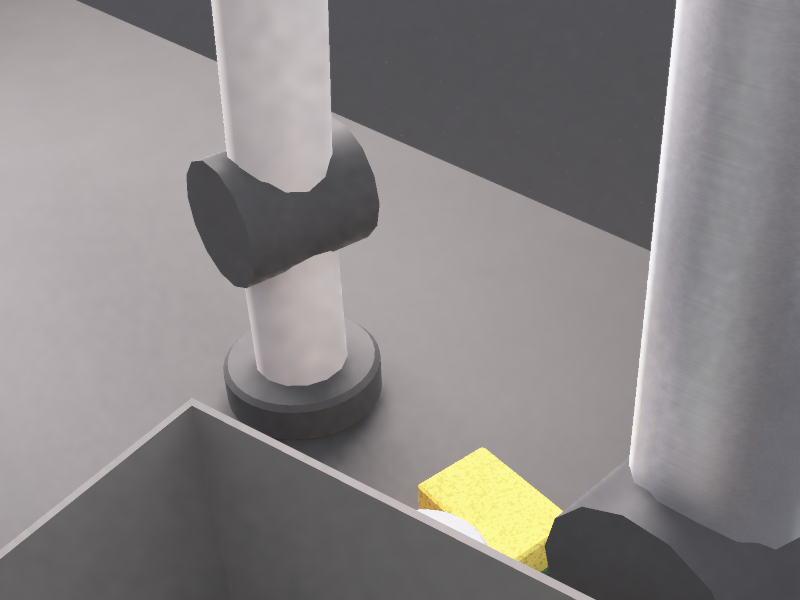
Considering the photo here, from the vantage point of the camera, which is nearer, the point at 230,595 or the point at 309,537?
the point at 309,537

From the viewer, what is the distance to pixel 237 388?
0.834 m

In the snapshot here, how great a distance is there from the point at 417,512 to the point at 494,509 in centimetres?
25.6

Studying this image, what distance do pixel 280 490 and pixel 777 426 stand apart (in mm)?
230

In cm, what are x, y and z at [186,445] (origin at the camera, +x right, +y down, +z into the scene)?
(-10.5, 7.2, 54.6)

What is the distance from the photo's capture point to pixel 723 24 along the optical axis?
0.361 m

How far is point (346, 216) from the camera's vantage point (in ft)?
2.481

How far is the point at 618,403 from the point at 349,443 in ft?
0.689

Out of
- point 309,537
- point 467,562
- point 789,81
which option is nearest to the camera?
point 789,81

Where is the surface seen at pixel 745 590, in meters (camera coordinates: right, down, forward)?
(0.149, 0.125, 0.475)

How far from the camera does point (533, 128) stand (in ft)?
9.181

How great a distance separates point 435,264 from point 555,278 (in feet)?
0.363

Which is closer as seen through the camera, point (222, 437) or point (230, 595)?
point (222, 437)

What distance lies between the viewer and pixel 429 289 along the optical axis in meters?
0.985

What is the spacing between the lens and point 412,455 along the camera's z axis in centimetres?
81.7

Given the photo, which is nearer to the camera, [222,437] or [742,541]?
[742,541]

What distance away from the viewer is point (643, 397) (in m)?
0.480

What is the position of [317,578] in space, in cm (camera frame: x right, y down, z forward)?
(-4.1, 13.9, 55.3)

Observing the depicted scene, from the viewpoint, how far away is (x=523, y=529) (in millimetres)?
708

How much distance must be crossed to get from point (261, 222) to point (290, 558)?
24.5cm

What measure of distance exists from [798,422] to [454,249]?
1.997ft

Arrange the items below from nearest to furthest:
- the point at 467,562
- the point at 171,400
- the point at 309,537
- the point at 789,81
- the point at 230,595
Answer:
the point at 789,81
the point at 467,562
the point at 309,537
the point at 230,595
the point at 171,400

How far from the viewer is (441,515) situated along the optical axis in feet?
1.971
